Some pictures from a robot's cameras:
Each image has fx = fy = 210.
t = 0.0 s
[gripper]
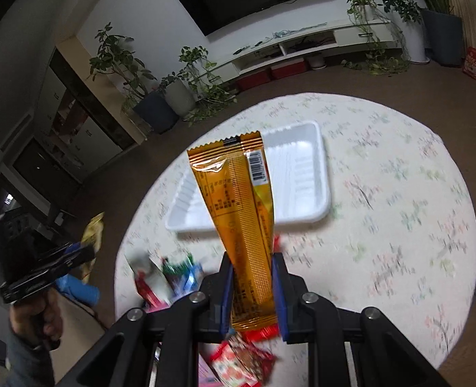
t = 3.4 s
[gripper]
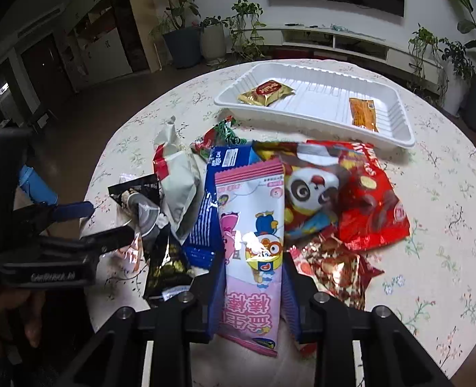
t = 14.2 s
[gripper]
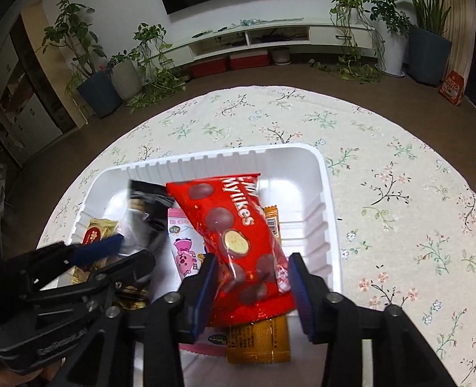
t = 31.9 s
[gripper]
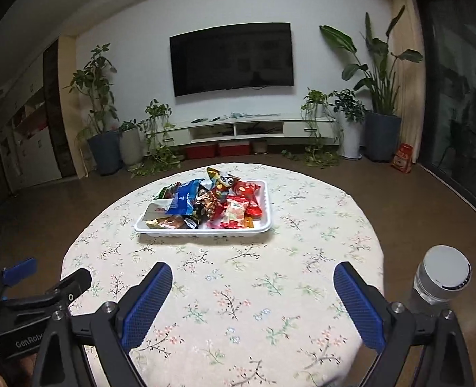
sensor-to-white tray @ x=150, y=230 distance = 0.37 metres
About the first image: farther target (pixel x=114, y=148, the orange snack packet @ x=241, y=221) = pixel x=114, y=148
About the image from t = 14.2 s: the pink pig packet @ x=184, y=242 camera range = 0.15 metres
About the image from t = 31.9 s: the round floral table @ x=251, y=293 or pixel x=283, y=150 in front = the round floral table @ x=251, y=293
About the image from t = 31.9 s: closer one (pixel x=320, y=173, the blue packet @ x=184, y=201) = the blue packet @ x=184, y=201
